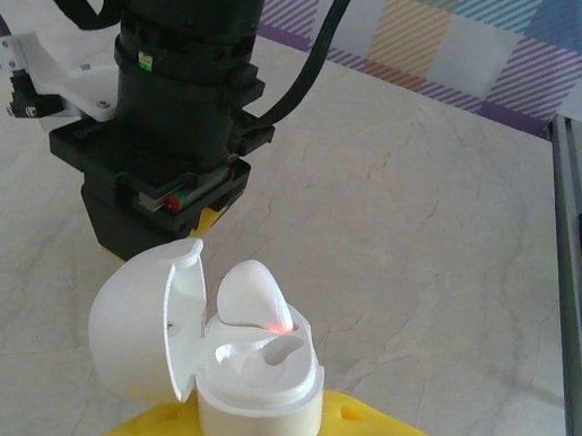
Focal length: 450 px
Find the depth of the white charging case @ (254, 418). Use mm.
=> 62 millimeters
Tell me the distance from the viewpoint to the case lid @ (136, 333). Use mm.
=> 62 millimeters
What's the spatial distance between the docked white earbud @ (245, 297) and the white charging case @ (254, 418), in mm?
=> 26 millimeters
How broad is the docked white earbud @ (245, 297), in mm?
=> 13 millimeters
